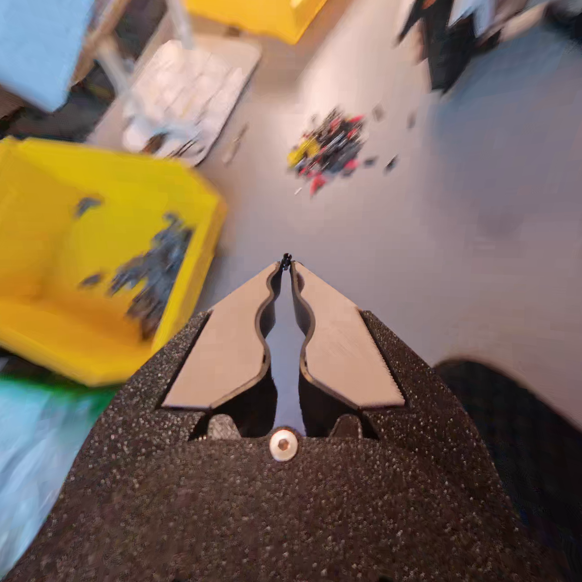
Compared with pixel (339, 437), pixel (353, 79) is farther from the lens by 11.3 inches.
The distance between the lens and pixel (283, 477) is 1.9 inches.
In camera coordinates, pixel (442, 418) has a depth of 2.4 inches.
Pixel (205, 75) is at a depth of 15.0 inches.
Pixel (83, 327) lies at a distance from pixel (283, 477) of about 15.6 inches.
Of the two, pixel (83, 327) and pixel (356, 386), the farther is pixel (83, 327).
